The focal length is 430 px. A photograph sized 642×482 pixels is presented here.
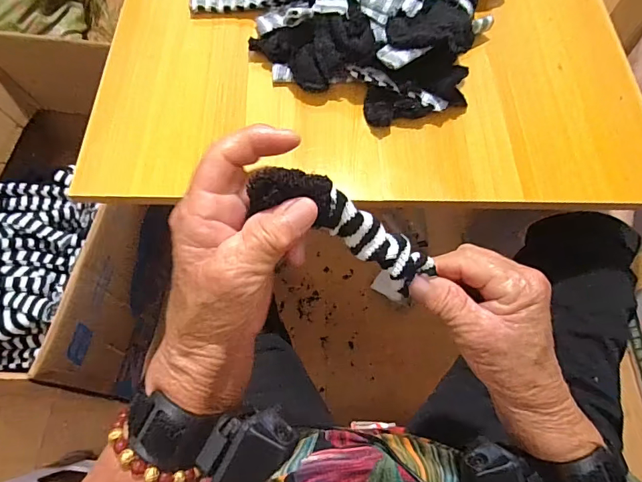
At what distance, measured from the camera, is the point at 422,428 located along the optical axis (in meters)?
0.48

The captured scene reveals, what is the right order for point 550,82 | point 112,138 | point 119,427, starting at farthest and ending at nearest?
point 550,82 → point 112,138 → point 119,427

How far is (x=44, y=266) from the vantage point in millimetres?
628

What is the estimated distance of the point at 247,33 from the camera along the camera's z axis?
1.613 feet

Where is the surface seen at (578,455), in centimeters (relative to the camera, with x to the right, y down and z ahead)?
(15.3, 12.7, 25.3)

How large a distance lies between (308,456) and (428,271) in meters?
0.17

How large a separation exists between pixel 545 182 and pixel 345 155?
7.84 inches

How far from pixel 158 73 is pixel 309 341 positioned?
0.56 m

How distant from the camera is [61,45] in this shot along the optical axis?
847mm

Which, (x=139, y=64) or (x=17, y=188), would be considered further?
(x=17, y=188)

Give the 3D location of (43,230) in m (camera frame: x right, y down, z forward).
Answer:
(-0.409, -0.015, 0.631)

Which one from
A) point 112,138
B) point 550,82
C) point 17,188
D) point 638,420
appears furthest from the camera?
point 638,420

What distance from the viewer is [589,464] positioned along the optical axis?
0.26 metres

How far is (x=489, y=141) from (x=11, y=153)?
82.9 cm

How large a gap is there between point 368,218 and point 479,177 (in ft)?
0.72

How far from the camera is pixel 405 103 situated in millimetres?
437

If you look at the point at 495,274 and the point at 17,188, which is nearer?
the point at 495,274

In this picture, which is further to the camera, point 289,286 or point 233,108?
point 289,286

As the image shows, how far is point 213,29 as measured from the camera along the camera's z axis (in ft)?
1.61

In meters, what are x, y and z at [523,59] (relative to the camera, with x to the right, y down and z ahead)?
(0.231, -0.207, 0.487)

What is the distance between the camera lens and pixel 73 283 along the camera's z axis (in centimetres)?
54.2

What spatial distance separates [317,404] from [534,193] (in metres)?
0.33

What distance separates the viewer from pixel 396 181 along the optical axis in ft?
1.39
